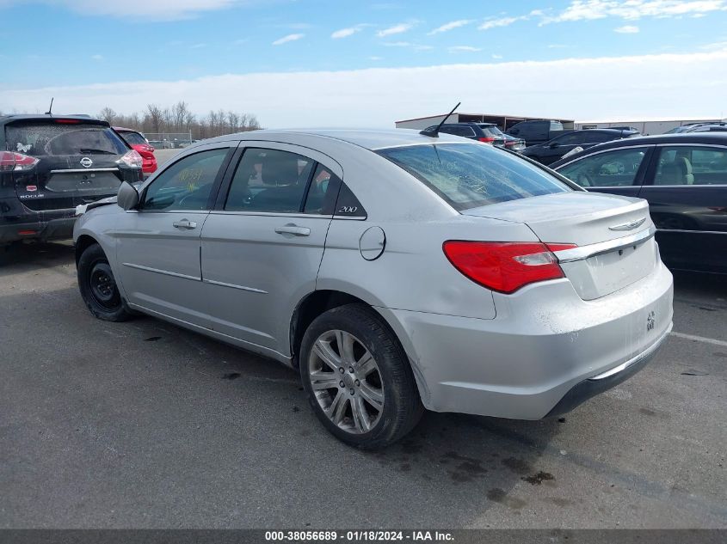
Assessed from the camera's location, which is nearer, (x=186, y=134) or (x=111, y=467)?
(x=111, y=467)

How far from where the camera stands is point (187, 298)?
4156 mm

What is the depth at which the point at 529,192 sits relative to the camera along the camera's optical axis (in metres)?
3.41

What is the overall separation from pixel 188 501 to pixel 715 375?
3376mm

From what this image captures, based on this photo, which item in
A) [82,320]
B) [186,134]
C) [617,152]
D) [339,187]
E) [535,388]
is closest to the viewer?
[535,388]

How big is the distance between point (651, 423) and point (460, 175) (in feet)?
5.72

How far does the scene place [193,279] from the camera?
405 cm

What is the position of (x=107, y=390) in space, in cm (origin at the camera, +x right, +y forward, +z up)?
(-165, 394, -76)

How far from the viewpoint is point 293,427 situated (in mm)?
3447

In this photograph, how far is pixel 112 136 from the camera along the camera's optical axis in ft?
26.2

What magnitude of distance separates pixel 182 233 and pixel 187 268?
24cm

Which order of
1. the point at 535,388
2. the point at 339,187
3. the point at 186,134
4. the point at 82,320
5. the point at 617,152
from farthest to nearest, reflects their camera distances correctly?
the point at 186,134
the point at 617,152
the point at 82,320
the point at 339,187
the point at 535,388

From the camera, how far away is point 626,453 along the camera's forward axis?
311 centimetres

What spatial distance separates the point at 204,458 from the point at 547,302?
187cm

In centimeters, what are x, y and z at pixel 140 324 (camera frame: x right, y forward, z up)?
(-191, 526, -45)

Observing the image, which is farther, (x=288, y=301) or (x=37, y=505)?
(x=288, y=301)

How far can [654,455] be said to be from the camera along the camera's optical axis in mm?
3082

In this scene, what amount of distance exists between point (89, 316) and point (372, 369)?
11.6 ft

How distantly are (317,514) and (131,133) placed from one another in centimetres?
1384

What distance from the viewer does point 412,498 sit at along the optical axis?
109 inches

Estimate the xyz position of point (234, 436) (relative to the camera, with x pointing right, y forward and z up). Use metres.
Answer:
(-0.71, 3.35, -0.90)

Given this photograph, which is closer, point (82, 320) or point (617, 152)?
point (82, 320)

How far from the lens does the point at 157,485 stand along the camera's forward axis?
2881 millimetres
